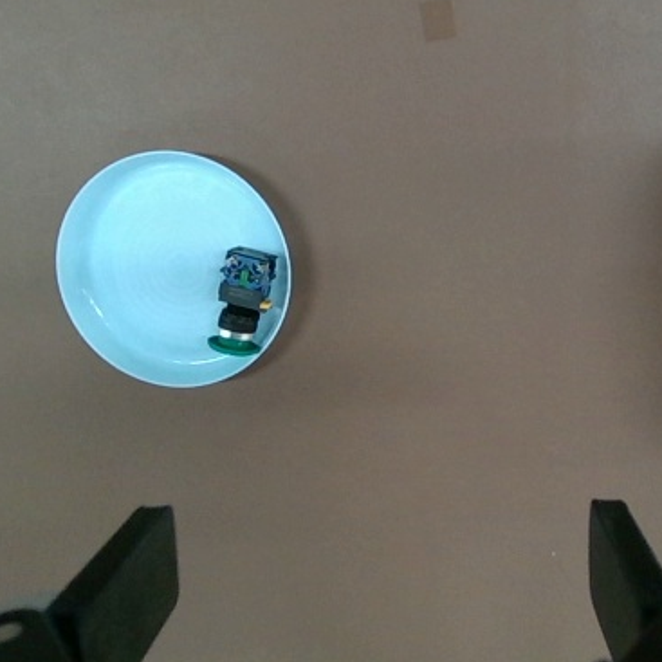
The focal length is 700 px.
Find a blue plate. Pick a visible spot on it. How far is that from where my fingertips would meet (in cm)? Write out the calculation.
Where the fingertips would meet: pixel (387, 515), depth: about 16.4 cm
Blue plate: pixel (121, 280), depth: about 55.4 cm
Ahead = object depth - fingertip depth = 55.4 - 16.4 = 39.0 cm
Right of the fingertips: about -23.6 cm
Down from the fingertips: about -3.9 cm
Distance = sqrt(ahead^2 + right^2 + down^2) = sqrt(39.0^2 + (-23.6)^2 + (-3.9)^2) = 45.8 cm
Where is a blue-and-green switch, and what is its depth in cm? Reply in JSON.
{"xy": [248, 294], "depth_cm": 52.2}
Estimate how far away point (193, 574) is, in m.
0.592
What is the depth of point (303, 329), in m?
0.553
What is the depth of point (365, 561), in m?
0.580
